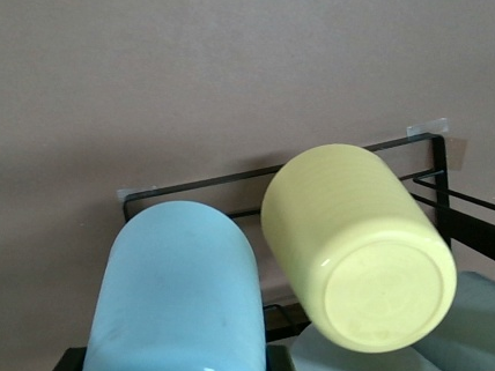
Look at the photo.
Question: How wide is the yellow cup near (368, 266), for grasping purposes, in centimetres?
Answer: 5.8 centimetres

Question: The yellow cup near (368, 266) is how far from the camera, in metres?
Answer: 0.161 metres

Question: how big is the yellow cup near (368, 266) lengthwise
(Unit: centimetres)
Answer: 9.5 centimetres

